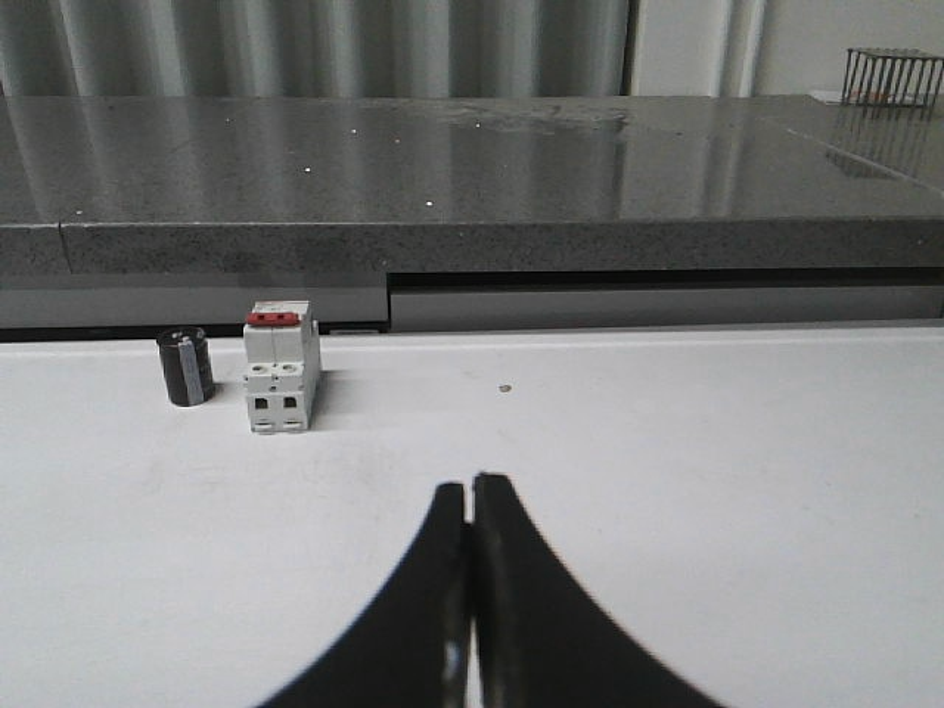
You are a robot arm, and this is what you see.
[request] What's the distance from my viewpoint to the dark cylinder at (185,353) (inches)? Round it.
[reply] 19
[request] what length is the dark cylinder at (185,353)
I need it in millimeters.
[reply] 52
